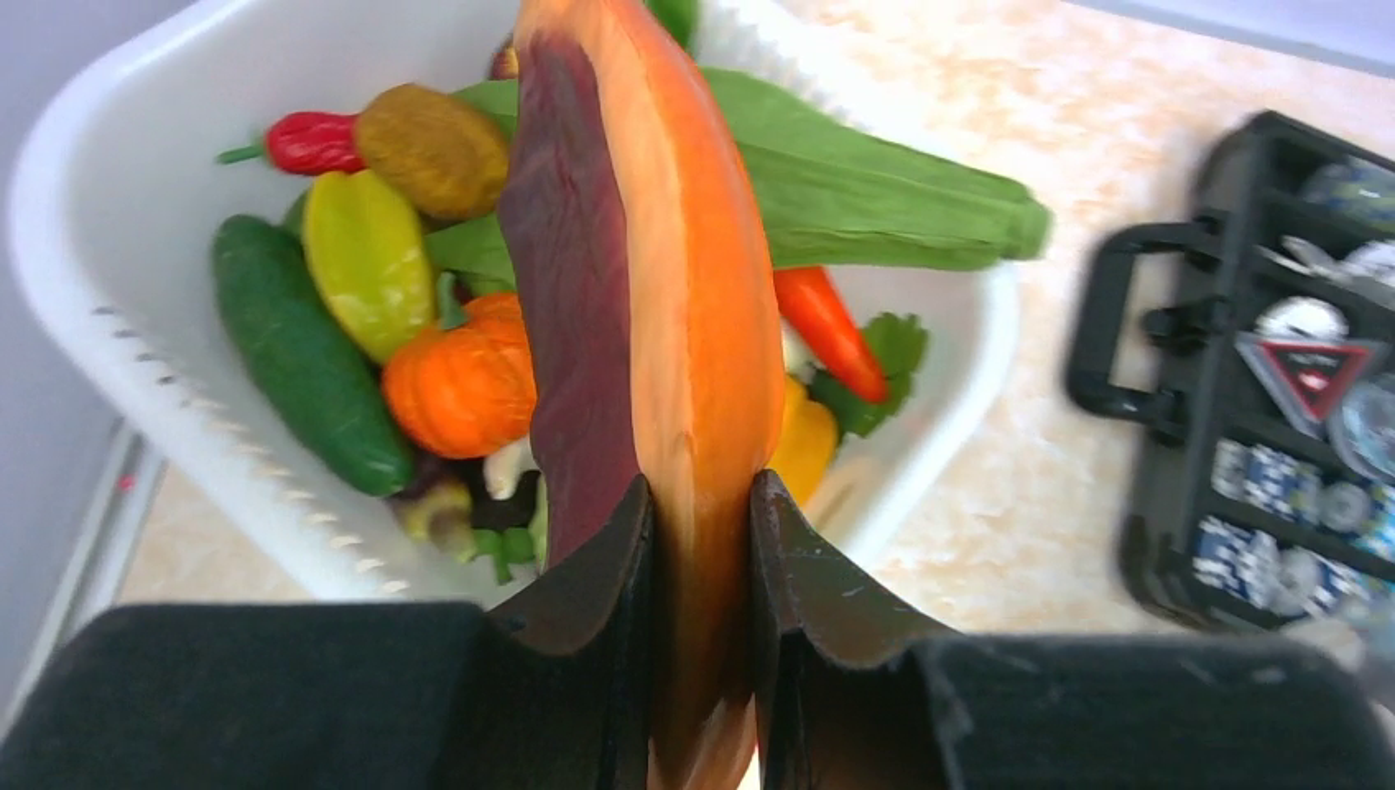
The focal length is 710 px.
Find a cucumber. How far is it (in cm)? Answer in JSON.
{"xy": [306, 366], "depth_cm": 28.8}
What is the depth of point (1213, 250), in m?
0.428
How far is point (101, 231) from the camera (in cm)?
26.7
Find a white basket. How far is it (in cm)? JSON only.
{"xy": [124, 196], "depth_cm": 28.1}
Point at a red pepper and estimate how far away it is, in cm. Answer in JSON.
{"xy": [306, 147], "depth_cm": 32.2}
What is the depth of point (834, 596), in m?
0.084
